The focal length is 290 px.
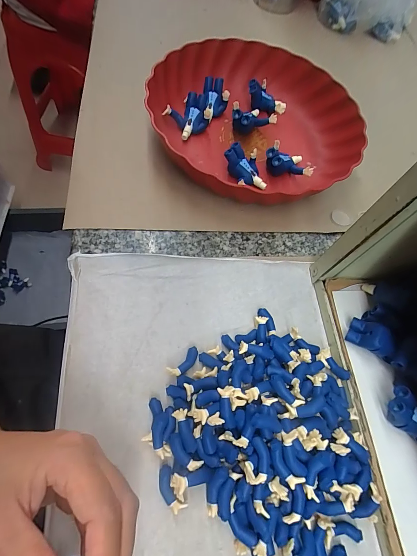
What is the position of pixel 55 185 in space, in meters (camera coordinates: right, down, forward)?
(-0.666, -0.401, 1.247)

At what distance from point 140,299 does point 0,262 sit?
95.4 cm

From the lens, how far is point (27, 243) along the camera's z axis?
100.9cm

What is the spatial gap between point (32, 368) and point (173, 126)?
0.311m

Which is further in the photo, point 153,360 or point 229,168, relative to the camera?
point 229,168

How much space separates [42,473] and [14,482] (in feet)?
0.041

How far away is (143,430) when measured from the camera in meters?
0.217

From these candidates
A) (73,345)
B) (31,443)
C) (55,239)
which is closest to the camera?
(31,443)

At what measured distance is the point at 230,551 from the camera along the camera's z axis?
19.5 cm

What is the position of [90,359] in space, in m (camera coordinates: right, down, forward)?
(-0.096, 0.066, 0.233)

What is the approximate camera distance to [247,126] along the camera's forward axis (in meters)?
0.352

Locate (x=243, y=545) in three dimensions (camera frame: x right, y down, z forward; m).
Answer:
(0.023, 0.178, 0.191)

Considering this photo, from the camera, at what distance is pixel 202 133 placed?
34.6cm

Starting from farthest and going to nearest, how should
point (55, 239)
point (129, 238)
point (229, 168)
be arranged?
1. point (55, 239)
2. point (229, 168)
3. point (129, 238)

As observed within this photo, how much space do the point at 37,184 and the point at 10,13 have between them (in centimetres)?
58.7

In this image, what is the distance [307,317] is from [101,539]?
22.0 centimetres

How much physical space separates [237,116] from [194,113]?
1.97 inches

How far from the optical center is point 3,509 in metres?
0.135

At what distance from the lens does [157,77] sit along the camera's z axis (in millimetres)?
325

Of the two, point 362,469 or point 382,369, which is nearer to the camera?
point 362,469

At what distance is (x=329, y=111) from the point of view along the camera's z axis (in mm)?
362

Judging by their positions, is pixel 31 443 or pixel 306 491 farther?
pixel 306 491

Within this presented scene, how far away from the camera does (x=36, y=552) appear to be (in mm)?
129
